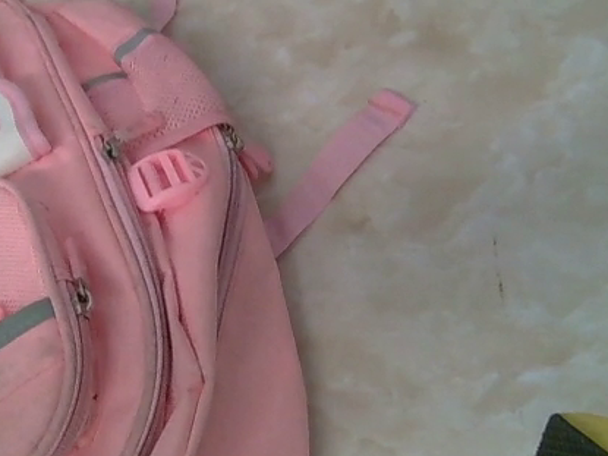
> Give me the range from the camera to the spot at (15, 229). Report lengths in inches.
9.9 inches
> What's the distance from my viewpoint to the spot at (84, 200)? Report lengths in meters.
0.268 meters
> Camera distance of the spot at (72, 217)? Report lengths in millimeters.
264 millimeters
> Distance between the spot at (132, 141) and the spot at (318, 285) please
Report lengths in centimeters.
12.8 centimeters
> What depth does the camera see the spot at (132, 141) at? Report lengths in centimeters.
30.4 centimeters
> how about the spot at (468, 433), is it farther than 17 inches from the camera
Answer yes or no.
no
